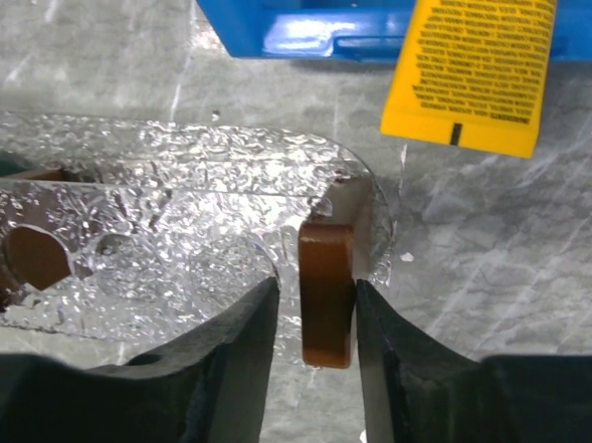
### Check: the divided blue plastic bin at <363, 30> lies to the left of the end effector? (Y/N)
N

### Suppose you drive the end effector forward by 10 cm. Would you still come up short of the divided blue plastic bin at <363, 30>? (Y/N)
N

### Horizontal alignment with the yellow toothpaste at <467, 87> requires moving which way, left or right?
right

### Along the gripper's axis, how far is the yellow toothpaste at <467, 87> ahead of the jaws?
2.7 cm

